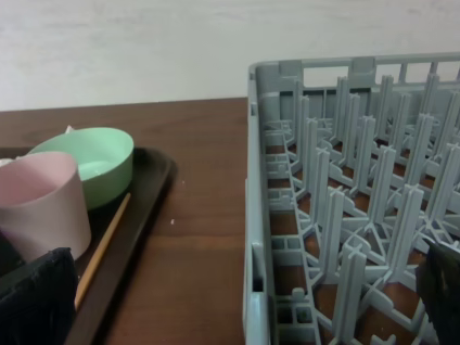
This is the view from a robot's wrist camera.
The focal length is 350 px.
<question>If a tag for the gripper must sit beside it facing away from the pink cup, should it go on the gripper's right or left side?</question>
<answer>Right.</answer>
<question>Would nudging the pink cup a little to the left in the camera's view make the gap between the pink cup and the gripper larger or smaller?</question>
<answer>Larger.</answer>
